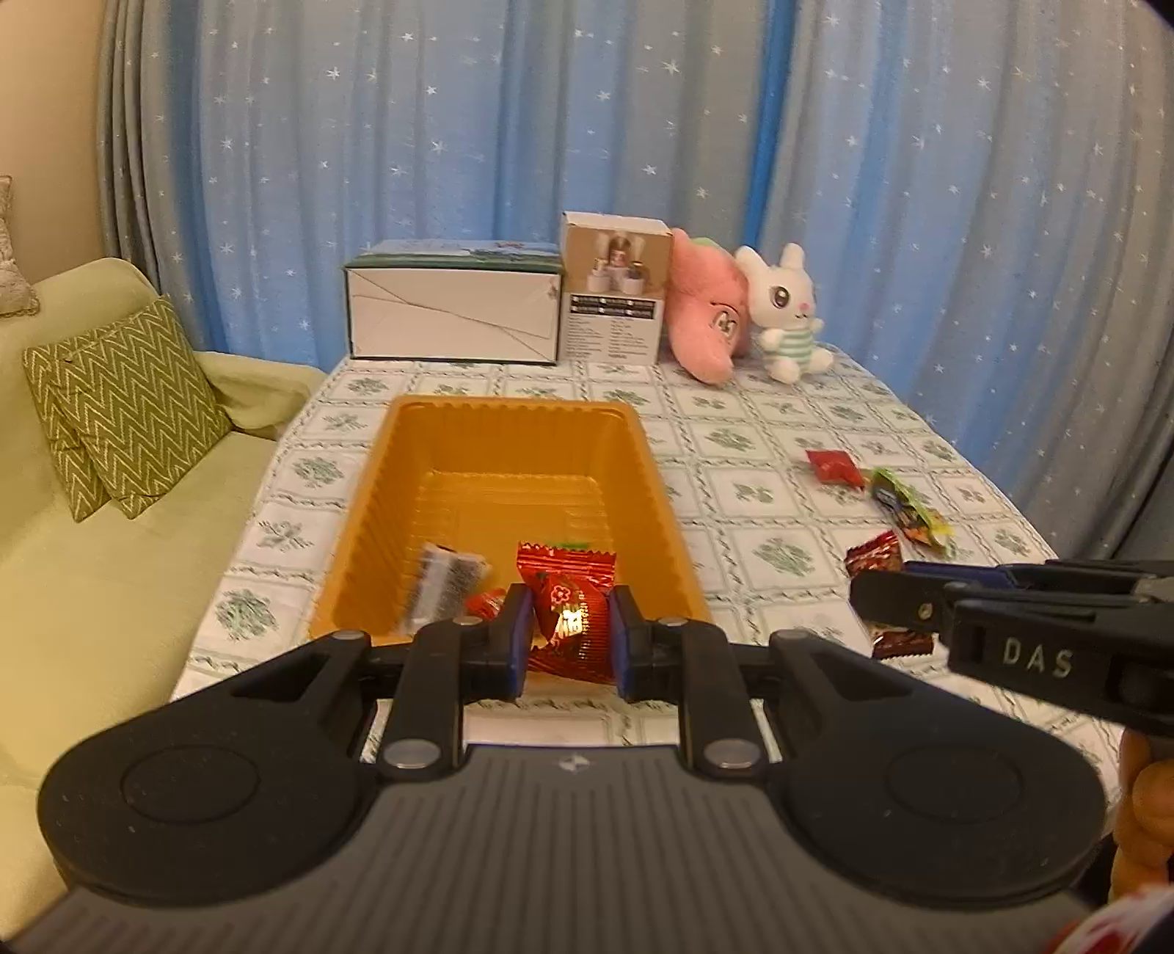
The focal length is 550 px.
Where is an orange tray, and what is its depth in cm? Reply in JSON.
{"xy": [514, 441], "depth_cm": 47.8}
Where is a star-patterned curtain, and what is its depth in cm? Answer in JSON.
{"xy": [478, 133], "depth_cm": 84.3}
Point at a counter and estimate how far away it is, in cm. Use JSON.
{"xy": [771, 441], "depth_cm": 57.2}
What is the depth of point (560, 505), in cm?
46.1
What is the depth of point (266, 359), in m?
1.073
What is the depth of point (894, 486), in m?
0.467
